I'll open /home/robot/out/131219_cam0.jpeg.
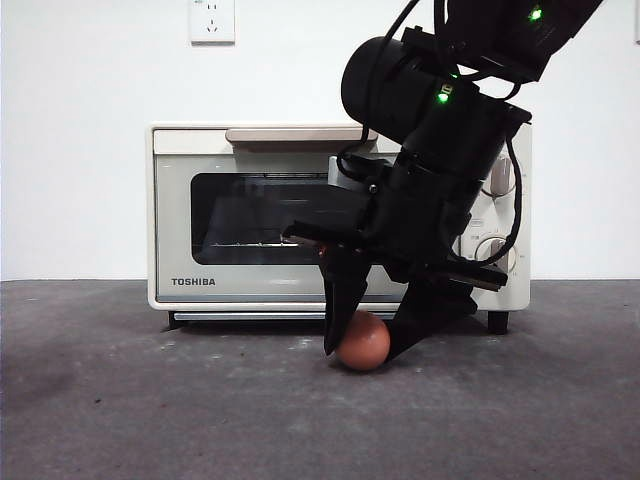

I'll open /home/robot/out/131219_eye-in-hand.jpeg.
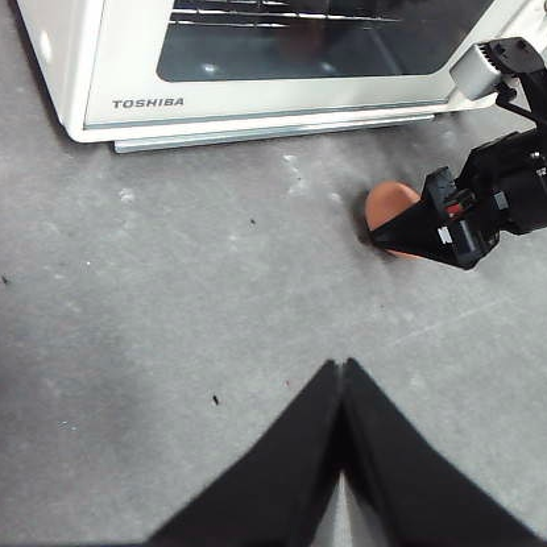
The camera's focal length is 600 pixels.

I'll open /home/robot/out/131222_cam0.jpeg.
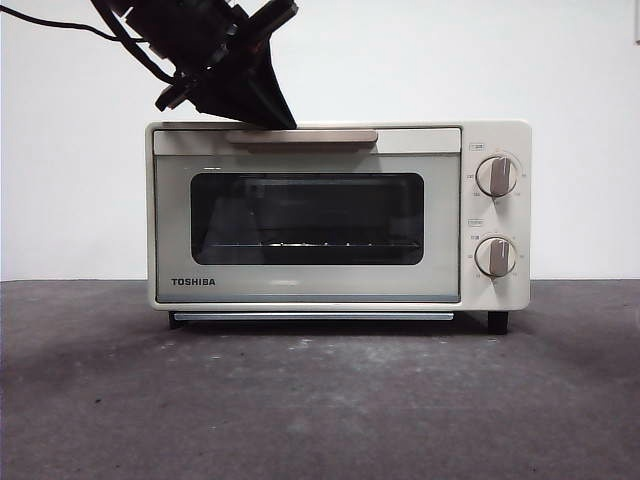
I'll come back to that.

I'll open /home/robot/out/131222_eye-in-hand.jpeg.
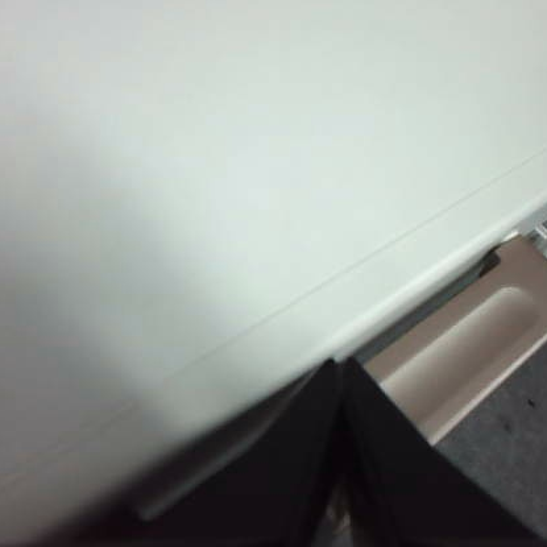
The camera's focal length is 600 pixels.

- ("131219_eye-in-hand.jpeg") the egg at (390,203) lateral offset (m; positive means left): -0.03
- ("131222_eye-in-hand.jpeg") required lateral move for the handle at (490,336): right
